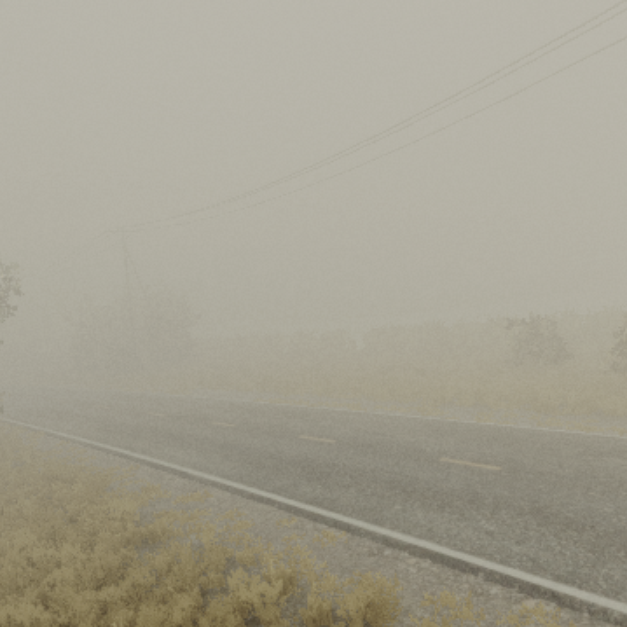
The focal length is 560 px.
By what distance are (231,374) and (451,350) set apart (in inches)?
498

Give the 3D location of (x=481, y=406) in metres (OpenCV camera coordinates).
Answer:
(5.53, 3.26, 19.88)

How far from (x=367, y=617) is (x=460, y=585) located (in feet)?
5.99

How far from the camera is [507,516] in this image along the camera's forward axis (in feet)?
34.3

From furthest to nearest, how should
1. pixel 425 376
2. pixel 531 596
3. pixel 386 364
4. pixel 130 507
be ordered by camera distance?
pixel 386 364 → pixel 425 376 → pixel 130 507 → pixel 531 596

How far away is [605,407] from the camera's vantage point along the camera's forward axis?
17.1 meters

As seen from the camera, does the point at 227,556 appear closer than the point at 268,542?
Yes

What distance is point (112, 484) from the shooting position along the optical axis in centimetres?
1543

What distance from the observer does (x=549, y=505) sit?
35.1 feet

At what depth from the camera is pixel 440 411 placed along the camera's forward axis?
64.8ft

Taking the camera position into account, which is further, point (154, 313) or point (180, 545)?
point (154, 313)

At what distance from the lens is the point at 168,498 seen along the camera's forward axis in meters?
13.8

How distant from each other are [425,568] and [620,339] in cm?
1472

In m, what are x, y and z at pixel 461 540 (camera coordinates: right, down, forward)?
(2.47, 3.93, 9.79)

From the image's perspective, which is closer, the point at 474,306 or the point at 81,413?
the point at 81,413

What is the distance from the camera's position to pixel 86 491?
527 inches

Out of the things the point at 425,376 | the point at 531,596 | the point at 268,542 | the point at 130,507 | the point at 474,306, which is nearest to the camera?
the point at 531,596

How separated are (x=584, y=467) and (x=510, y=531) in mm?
3436

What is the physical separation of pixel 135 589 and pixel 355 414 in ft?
39.2

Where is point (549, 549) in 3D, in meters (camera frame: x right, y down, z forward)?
(3.63, 3.76, 9.20)
